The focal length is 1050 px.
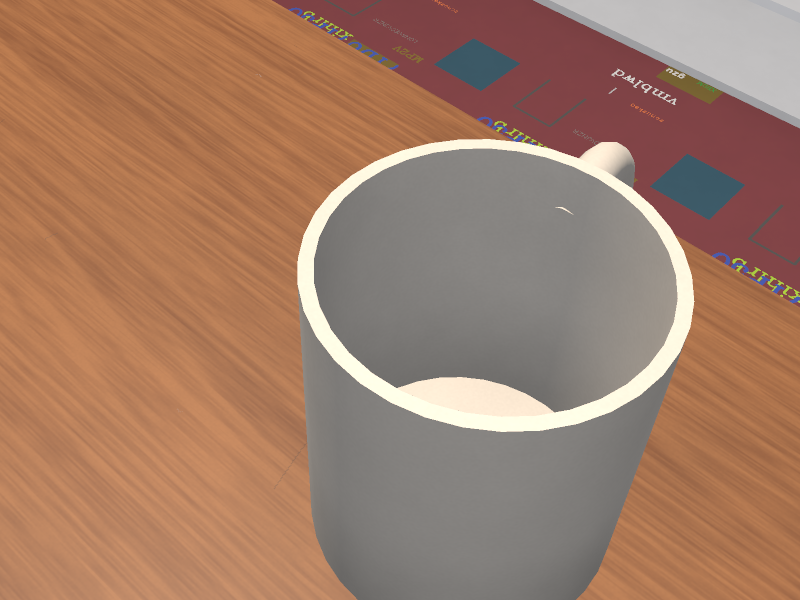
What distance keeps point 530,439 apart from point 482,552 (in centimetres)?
3.9

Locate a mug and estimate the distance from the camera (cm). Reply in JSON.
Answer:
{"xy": [483, 331], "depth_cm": 26.3}

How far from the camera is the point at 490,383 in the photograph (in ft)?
0.907

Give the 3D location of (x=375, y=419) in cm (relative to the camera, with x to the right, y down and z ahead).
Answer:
(-0.4, 2.1, 18.2)

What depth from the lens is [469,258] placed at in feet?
0.798

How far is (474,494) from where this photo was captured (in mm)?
187

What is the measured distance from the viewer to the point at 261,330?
291 millimetres

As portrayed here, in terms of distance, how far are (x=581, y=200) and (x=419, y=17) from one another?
134.9cm

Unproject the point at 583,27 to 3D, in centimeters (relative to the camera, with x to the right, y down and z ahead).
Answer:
(26.4, -39.2, 150.9)

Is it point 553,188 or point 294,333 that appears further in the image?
point 294,333

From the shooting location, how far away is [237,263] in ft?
1.009

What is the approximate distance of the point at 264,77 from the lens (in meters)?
0.366

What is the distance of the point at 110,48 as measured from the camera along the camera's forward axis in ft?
1.228

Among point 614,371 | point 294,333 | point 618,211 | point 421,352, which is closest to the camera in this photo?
point 618,211

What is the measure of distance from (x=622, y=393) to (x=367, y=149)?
0.184 m

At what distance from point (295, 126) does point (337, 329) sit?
135mm

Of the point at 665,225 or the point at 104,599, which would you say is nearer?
the point at 665,225

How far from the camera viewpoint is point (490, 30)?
1496 mm
